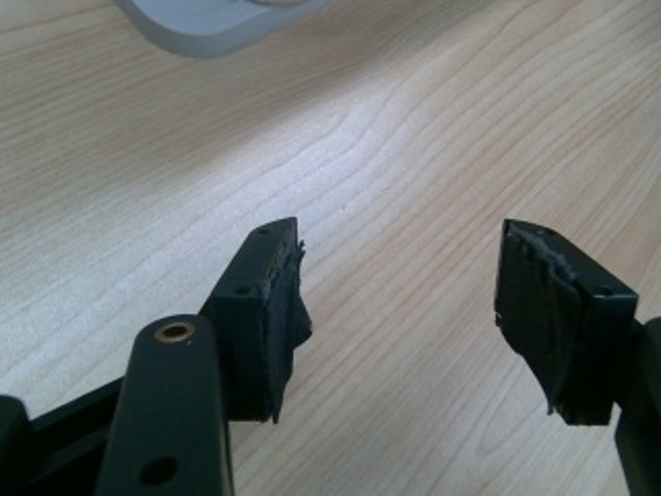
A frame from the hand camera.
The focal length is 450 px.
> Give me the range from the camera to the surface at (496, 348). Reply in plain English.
The surface at (496, 348) is at a depth of 17.1 centimetres.
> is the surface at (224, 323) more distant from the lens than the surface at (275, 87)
No
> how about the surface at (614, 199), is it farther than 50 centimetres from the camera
No
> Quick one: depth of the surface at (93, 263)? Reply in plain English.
The estimated depth of the surface at (93, 263) from the camera is 14.1 centimetres.
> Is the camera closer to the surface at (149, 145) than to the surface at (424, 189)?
Yes
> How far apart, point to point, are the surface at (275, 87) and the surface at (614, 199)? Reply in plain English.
Between the surface at (275, 87) and the surface at (614, 199), the distance is 17.0 centimetres.
